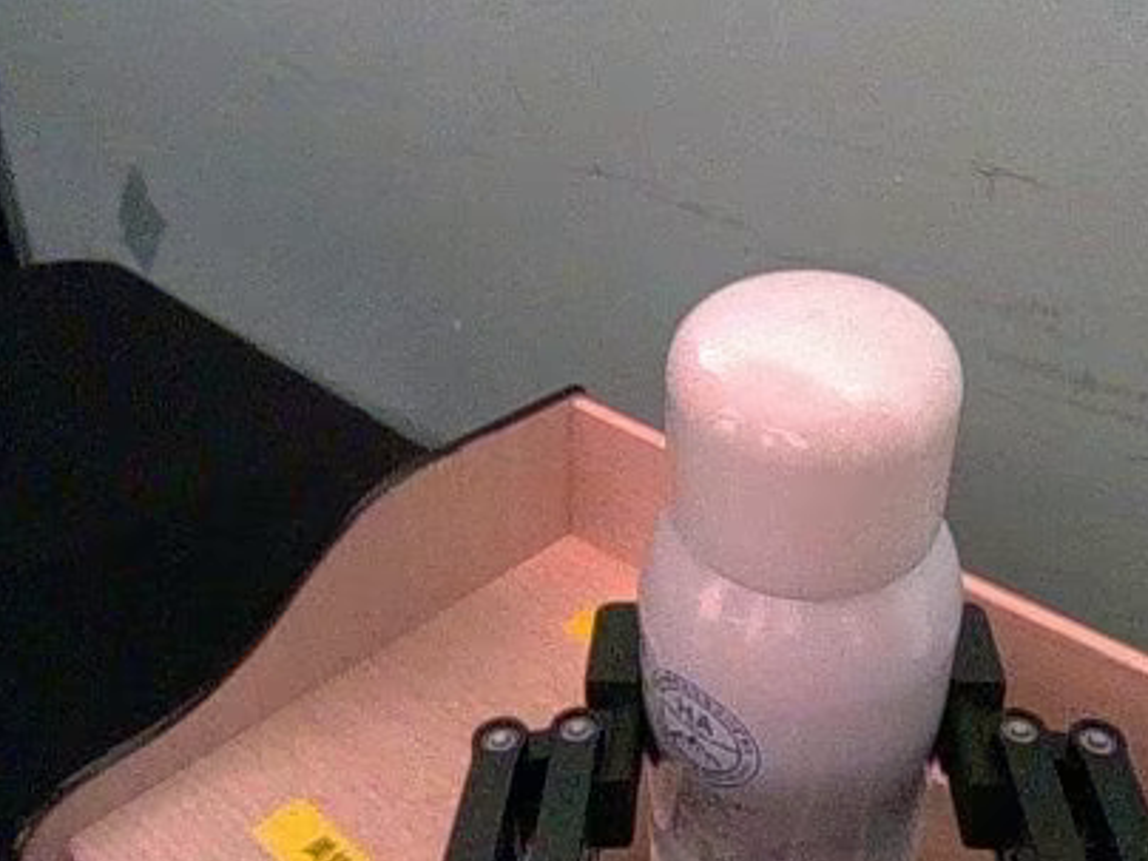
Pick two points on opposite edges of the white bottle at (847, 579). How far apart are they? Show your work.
Actual size ~ 3.8 cm
Endpoints: (643, 579), (959, 579)
Apparent size = 959 - 643 = 316 px
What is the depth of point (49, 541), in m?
0.505
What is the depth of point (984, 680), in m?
0.144
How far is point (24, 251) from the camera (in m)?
0.928
